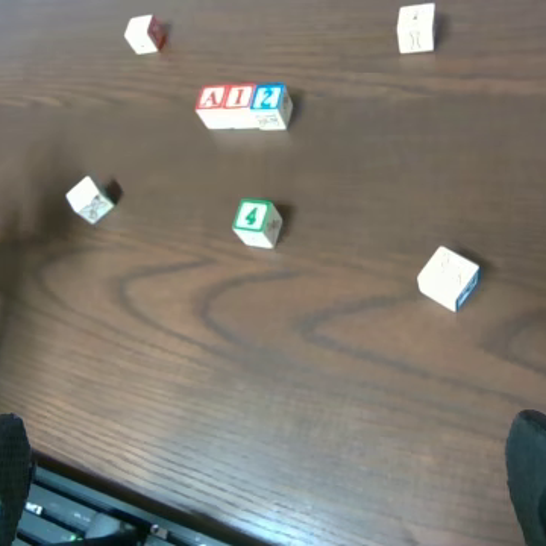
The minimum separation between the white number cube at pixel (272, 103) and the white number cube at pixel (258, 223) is 3.7 inches.
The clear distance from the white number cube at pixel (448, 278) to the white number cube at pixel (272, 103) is 7.9 inches.
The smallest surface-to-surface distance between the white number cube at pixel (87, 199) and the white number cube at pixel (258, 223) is 6.2 inches.
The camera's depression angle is 60°.
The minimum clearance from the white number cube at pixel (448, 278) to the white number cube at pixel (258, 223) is 5.0 inches.
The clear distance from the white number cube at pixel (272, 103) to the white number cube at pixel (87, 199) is 6.6 inches.
